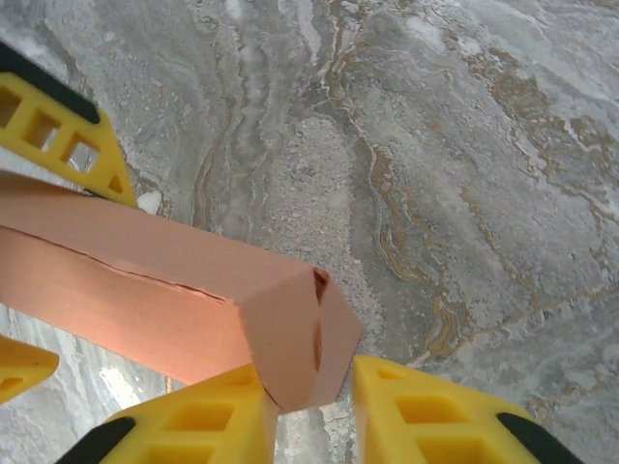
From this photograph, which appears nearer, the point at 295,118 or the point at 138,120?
the point at 295,118

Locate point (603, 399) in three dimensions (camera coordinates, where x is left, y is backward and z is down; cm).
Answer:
(-12.9, -16.5, 7.4)

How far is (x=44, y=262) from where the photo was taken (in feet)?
0.34

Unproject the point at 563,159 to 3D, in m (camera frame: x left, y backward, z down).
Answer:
(-0.139, -0.206, -0.041)

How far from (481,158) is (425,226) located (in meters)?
0.05

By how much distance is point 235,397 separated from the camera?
7.1 centimetres

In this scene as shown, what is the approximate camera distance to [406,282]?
0.20 m

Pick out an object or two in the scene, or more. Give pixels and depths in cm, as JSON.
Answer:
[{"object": "paper box", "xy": [146, 291], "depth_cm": 9.0}]

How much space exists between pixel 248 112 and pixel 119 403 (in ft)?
0.65

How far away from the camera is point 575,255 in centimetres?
18.8

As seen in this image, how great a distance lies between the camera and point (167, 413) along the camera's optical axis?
0.216 ft

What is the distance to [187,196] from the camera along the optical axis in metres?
0.25

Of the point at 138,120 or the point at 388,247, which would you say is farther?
the point at 138,120

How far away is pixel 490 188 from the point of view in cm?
20.9

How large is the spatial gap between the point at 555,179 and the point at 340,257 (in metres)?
0.12

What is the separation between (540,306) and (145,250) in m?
0.18

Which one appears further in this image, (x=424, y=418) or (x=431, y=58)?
(x=431, y=58)

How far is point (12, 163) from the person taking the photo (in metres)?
0.29
